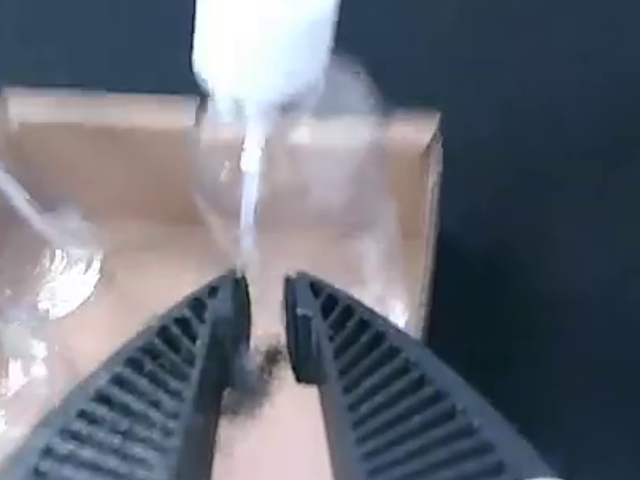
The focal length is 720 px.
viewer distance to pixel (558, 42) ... 10.7 in
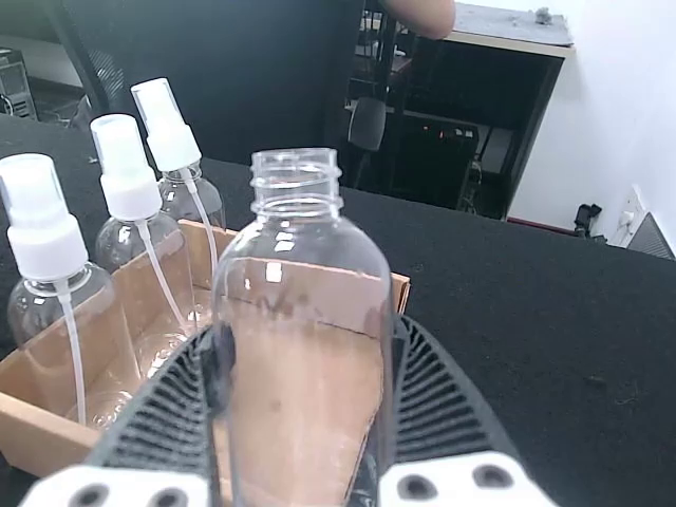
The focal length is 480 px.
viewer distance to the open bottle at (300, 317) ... 4.3 in
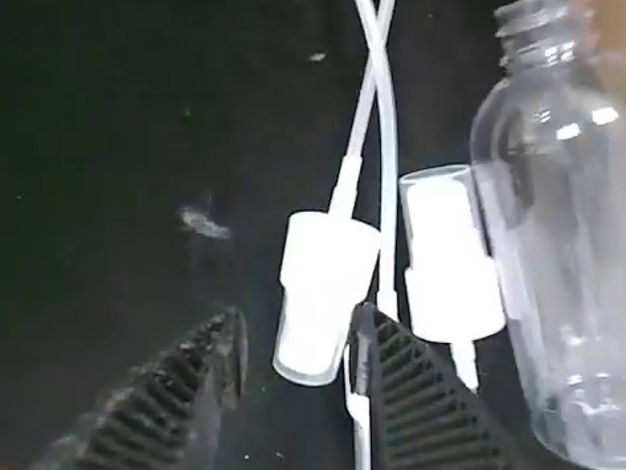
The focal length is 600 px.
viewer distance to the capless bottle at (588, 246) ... 5.4 in
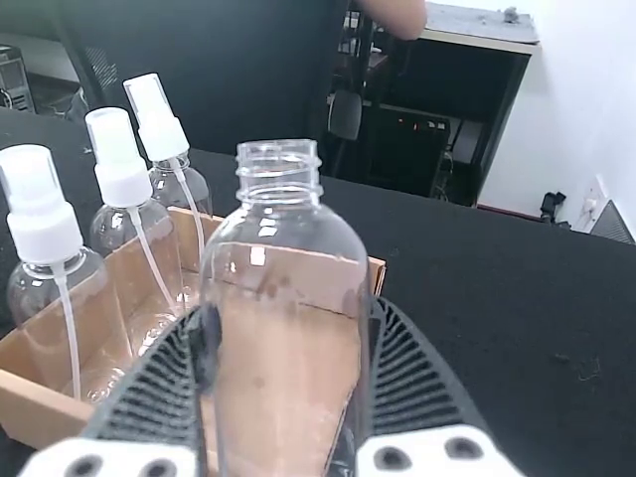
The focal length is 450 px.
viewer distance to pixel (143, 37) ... 29.6 in
